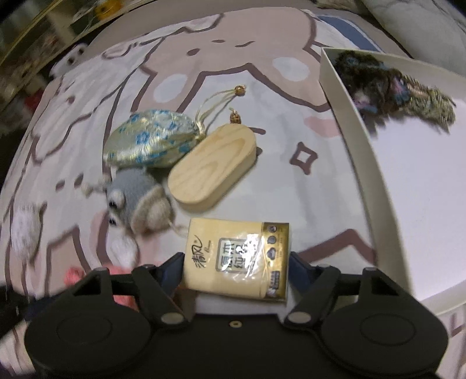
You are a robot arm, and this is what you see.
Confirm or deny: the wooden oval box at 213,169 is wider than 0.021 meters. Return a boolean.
True
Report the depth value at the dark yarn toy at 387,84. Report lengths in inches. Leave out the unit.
6.3
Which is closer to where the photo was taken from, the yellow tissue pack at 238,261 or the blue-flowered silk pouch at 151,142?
yellow tissue pack
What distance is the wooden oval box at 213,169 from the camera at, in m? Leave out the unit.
0.181
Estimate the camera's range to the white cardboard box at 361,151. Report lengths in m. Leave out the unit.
0.152
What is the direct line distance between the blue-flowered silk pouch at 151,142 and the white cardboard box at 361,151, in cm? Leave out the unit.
17.4
